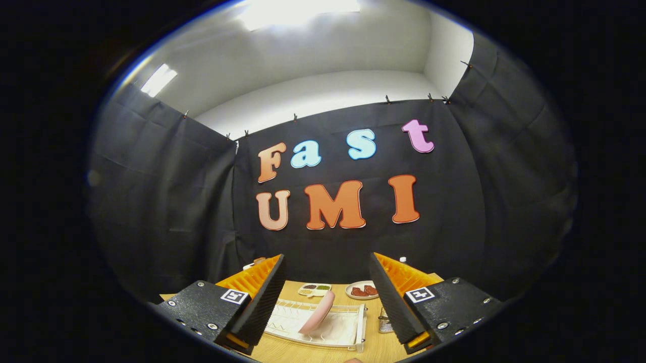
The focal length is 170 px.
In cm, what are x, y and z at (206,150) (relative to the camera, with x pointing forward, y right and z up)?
(101.5, -94.2, 33.3)

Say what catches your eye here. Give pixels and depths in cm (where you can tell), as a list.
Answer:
- white wire dish rack (348, 333)
- small divided dish (314, 289): 70.8 cm
- wire basket (385, 322)
- pink plate (317, 312)
- white plate (361, 286): 71.1 cm

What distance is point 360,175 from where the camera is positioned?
0.95 metres

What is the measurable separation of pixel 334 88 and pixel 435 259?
213.2 centimetres

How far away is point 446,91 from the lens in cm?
123.7

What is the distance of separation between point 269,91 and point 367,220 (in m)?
2.29

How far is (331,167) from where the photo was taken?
3.326 feet

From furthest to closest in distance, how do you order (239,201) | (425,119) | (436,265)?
1. (239,201)
2. (425,119)
3. (436,265)

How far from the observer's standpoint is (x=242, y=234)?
1.05m

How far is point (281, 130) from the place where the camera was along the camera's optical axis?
4.026 ft

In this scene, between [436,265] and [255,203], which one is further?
[255,203]

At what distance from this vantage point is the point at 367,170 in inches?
37.42

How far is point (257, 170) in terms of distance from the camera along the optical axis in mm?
1164

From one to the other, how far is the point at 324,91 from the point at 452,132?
4.896ft

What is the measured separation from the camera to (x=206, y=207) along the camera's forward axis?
91.4 cm

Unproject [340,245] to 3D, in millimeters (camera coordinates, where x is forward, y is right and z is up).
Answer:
(887, 81, -378)

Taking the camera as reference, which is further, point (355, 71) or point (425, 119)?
point (355, 71)

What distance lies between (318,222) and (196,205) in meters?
0.83
